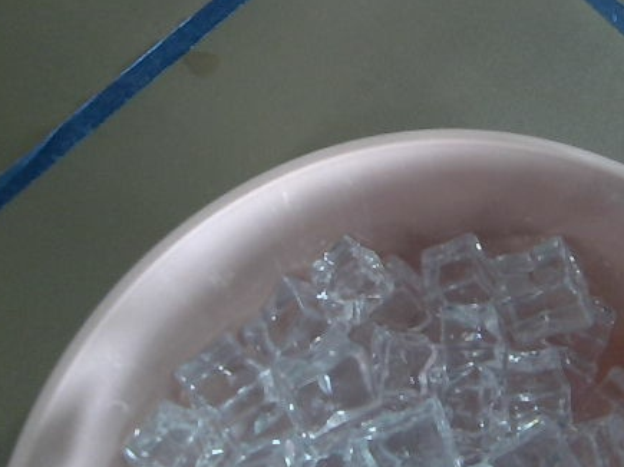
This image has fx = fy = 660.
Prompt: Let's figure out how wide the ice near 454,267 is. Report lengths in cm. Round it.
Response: It measures about 2cm.

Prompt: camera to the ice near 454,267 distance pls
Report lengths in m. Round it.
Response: Around 0.21m.

